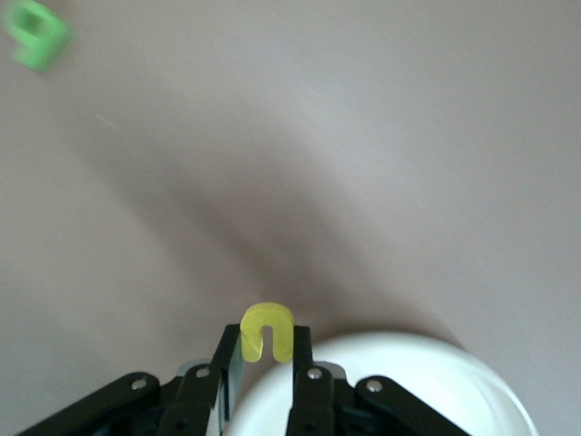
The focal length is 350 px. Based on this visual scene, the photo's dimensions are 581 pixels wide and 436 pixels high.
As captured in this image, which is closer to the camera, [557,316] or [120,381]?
[120,381]

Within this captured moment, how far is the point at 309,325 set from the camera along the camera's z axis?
9.01 inches

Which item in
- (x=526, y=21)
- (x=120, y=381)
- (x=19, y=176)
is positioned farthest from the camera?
(x=19, y=176)

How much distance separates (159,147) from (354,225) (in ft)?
0.42

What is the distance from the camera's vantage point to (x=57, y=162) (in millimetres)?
214

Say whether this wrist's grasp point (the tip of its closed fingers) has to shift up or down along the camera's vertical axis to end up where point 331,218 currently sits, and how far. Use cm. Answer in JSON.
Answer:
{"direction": "up", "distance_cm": 6.0}

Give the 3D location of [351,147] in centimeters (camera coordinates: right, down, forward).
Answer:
(3.5, -4.3, 20.9)

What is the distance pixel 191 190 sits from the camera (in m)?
0.21

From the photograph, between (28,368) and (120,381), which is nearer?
(120,381)

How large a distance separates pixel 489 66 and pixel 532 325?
16.5cm

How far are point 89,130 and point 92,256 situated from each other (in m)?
0.08

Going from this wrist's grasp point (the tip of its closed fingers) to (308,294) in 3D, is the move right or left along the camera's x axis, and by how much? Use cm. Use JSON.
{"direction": "right", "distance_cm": 2.1}

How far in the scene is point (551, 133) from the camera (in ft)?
0.68

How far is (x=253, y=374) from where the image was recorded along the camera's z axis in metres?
0.23

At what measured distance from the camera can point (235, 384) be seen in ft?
0.47

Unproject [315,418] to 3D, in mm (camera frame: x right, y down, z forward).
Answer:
(6, 51, 90)

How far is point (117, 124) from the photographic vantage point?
209 mm

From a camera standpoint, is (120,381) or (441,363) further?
(441,363)

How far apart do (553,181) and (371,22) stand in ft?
0.47

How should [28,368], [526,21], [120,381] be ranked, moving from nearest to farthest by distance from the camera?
[120,381]
[526,21]
[28,368]

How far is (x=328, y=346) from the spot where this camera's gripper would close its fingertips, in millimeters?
70

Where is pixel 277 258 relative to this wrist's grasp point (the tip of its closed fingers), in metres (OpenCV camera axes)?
(0.001, -0.035, 0.058)

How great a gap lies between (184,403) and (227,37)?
18.6 cm

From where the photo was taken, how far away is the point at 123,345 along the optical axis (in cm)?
23.4

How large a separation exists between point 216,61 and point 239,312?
0.15m

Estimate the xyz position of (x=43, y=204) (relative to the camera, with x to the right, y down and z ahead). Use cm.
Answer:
(-15.7, -0.9, 21.9)

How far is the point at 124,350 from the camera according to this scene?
0.23m
